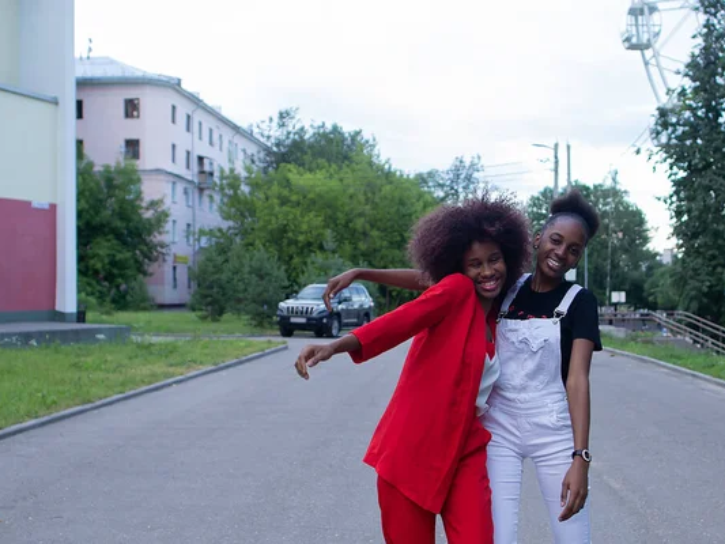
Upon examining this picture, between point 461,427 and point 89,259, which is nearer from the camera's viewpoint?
point 461,427

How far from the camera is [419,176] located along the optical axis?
64016 mm

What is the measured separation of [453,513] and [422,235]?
1007 mm

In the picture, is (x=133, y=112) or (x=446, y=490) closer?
(x=446, y=490)

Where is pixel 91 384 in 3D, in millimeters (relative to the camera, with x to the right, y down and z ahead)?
(-3903, 1618, 12923)

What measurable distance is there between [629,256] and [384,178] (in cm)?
3598

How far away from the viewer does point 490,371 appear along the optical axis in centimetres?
308

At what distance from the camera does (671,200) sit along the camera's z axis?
2793cm

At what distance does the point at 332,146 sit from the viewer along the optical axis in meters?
66.1

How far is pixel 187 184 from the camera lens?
61.9 m

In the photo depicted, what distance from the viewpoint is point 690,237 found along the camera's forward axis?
2737cm

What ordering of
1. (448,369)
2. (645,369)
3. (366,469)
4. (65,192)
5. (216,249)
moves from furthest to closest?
(216,249), (65,192), (645,369), (366,469), (448,369)

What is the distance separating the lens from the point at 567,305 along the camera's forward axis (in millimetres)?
3214

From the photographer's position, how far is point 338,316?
93.9ft

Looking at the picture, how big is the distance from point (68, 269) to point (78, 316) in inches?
60.0

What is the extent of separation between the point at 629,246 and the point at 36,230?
64.2m

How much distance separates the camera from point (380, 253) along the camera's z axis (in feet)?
158

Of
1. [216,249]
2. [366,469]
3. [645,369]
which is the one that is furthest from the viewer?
[216,249]

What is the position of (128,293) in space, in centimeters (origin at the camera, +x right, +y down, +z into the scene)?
(-1294, 117, 4958)

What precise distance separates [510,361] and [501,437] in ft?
0.88

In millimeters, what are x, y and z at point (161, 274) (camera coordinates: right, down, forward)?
(-13267, 134, 59075)

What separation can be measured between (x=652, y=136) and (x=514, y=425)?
26.6m

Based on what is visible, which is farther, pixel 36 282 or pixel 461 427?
pixel 36 282
